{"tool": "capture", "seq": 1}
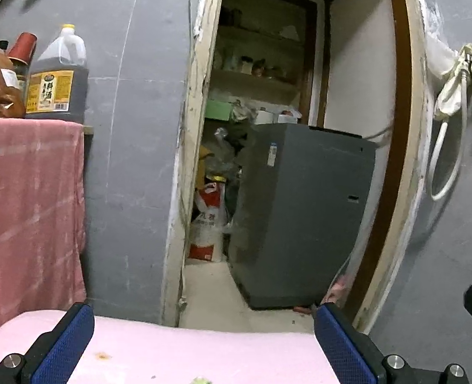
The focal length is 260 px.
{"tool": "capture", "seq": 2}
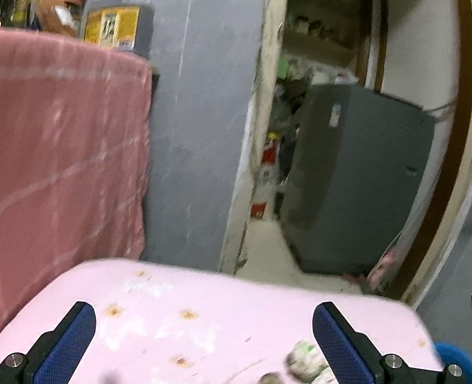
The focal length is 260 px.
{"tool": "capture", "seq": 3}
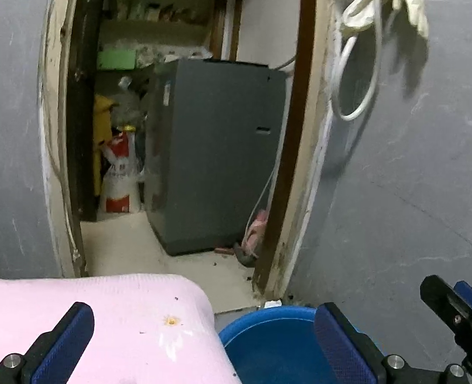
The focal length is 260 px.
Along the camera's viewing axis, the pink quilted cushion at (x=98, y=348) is 170 millimetres out.
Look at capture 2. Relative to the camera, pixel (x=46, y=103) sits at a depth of 178 millimetres.
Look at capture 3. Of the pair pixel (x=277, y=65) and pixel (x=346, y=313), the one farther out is pixel (x=277, y=65).
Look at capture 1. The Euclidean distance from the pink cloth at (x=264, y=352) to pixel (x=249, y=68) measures 1891 millimetres.
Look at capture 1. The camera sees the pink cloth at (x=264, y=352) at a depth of 270 millimetres.
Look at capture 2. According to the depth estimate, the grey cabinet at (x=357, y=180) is 976 millimetres from the camera.
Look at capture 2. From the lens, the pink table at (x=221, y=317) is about 221 millimetres away.
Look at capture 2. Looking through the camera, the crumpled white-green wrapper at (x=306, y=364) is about 170 millimetres away.
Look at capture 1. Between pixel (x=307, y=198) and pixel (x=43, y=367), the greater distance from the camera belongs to pixel (x=307, y=198).
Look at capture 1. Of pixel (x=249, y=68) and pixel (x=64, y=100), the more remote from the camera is pixel (x=249, y=68).
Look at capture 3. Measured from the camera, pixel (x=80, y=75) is 1048 millimetres away.
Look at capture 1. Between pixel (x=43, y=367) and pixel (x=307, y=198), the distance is 1068 millimetres.
